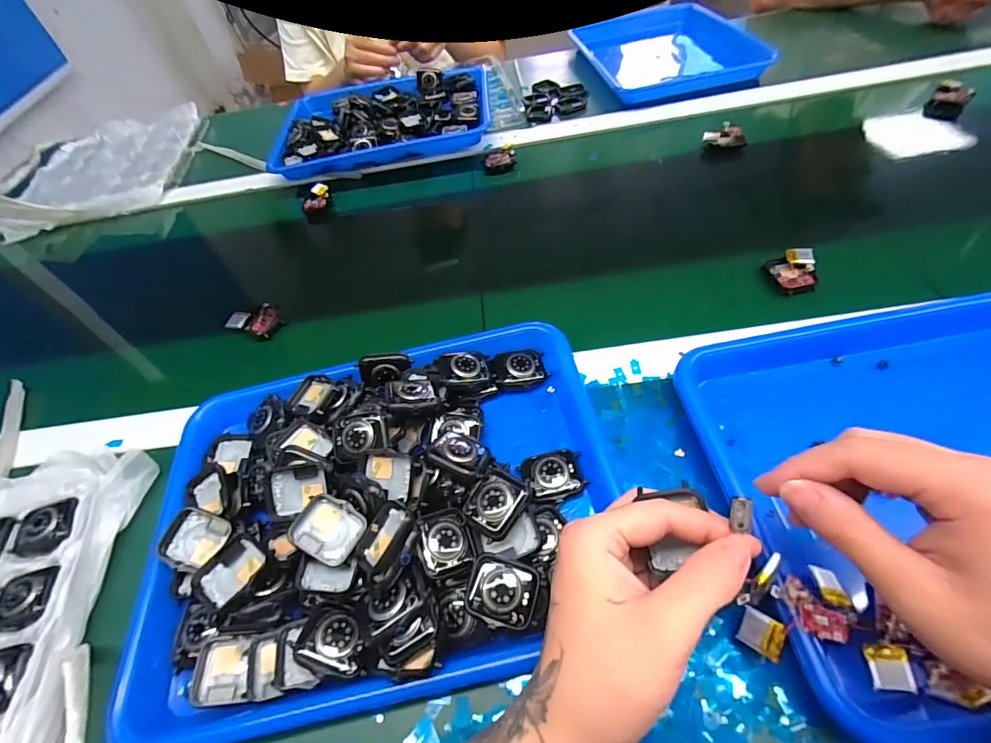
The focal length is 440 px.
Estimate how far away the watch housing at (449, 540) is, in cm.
29.5
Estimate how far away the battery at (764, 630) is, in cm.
24.8
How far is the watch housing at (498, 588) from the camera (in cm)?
27.0
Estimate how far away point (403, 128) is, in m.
0.66
